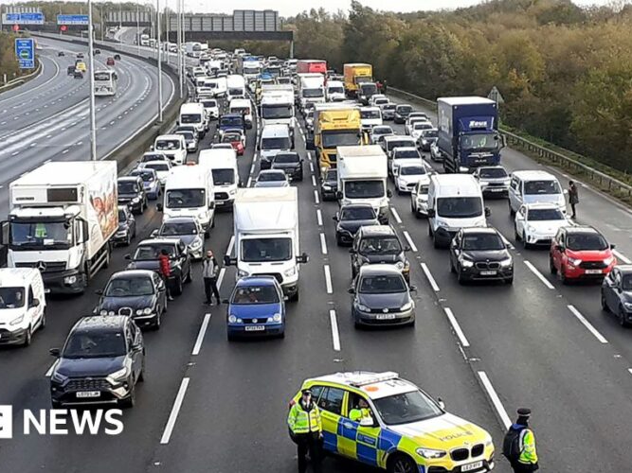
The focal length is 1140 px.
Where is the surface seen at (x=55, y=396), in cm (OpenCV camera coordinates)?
(-509, 313, 2224)

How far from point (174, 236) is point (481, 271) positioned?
429 inches

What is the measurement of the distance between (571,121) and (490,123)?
65.3ft

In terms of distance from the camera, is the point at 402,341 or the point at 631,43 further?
the point at 631,43

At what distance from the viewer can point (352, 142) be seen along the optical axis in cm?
5819

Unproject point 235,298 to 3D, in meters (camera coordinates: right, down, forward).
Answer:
(-2.04, 1.57, 28.90)

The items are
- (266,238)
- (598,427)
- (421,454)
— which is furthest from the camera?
(266,238)

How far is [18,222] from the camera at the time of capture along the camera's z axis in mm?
33315

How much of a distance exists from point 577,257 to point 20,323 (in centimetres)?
1618

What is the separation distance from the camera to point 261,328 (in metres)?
28.2

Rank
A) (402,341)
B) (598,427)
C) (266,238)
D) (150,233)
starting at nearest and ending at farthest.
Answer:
1. (598,427)
2. (402,341)
3. (266,238)
4. (150,233)

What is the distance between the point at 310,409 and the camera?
708 inches

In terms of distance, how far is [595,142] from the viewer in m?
66.8

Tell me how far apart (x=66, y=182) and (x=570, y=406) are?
18.4m

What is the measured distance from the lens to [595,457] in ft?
62.5

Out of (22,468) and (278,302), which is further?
(278,302)

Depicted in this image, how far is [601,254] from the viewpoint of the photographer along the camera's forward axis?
3406cm

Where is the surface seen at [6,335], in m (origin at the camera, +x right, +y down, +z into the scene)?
(-7.58, 2.42, 27.88)

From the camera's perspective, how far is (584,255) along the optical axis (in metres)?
34.0

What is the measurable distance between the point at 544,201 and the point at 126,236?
1617cm

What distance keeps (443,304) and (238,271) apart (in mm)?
6045

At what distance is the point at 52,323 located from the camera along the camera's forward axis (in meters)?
31.1

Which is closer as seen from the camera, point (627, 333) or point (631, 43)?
point (627, 333)
